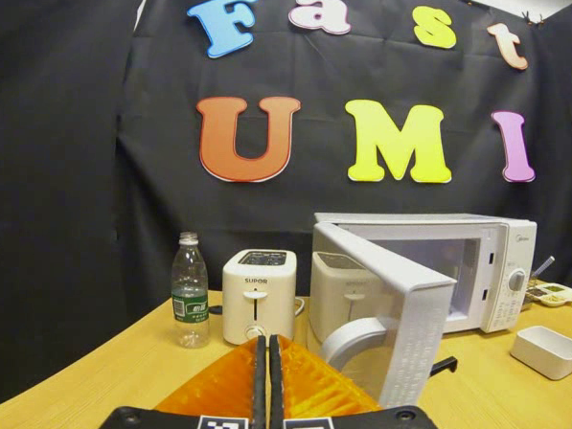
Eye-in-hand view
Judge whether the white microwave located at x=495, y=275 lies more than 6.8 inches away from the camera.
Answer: Yes.
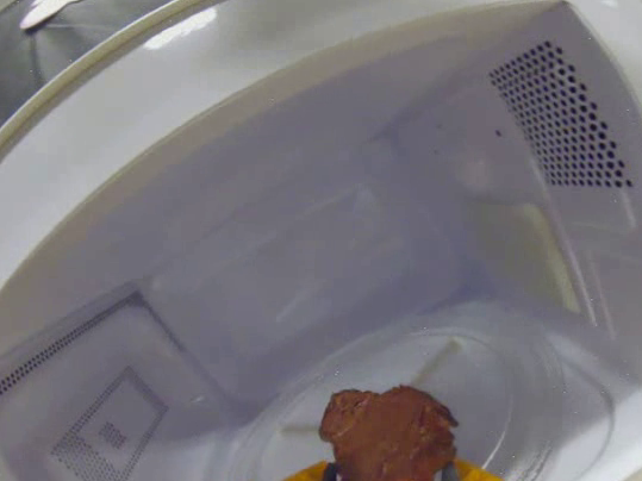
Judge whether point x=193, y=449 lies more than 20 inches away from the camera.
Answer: No.
